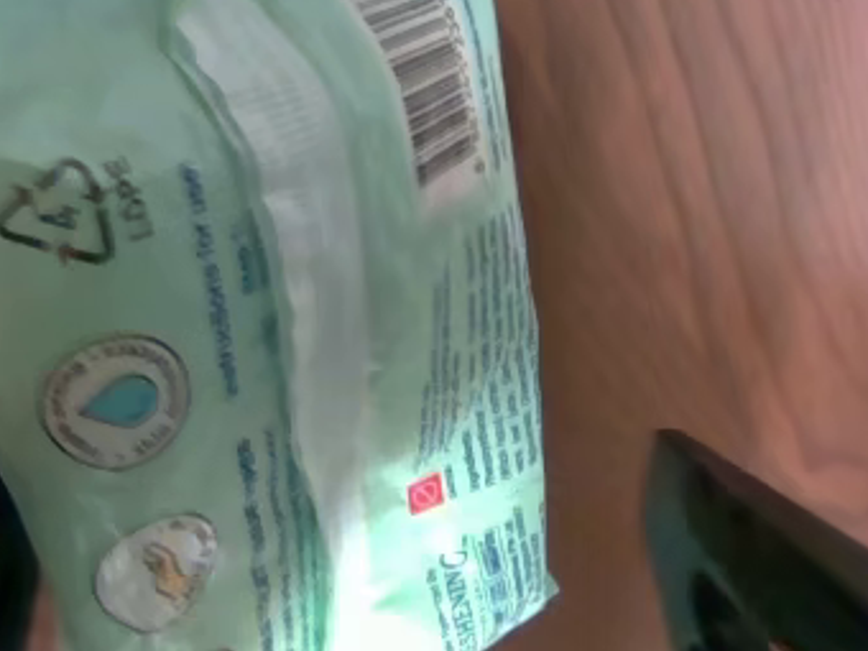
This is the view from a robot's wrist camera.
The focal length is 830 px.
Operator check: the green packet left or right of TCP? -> left
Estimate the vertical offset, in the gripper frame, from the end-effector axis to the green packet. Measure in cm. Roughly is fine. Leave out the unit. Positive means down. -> -5
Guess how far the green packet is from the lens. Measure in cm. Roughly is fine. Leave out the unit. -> 8
